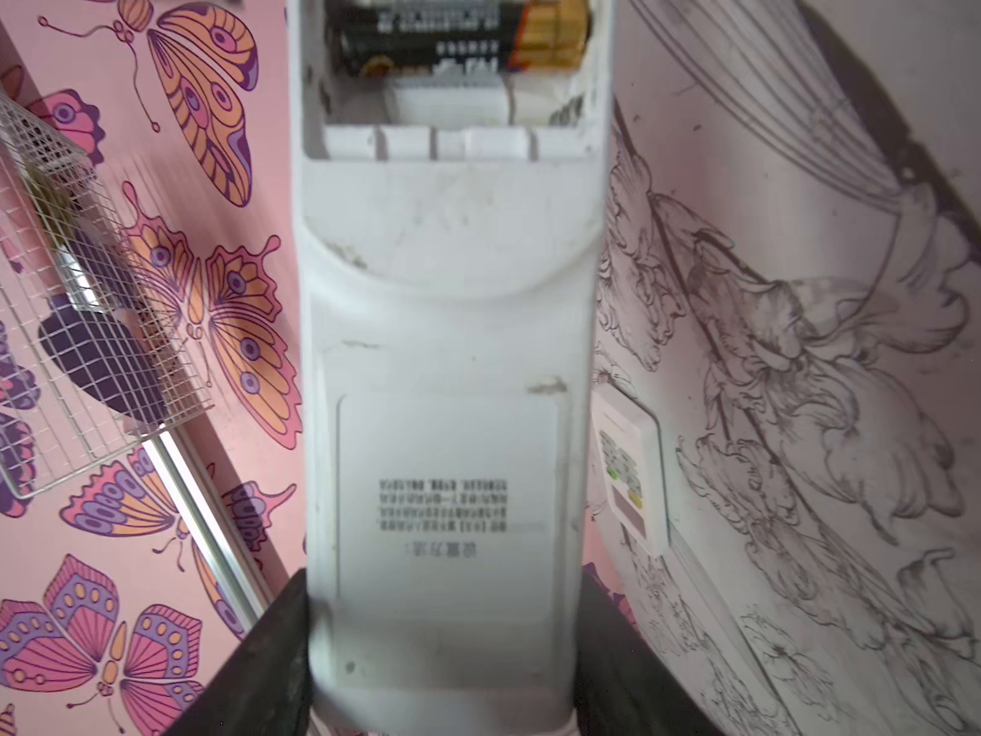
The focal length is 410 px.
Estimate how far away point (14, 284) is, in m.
0.440
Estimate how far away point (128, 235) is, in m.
0.451
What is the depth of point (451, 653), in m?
0.080
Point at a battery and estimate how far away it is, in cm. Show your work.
Position in the image: (441, 37)
Edge pixels: (328, 38), (587, 38)
Size in the image = 587 - 328 = 259 px
Actual size ~ 4.8 cm
Distance = focal length * actual size / size in the image = 410 * 4.8 / 259 = 7.6 cm
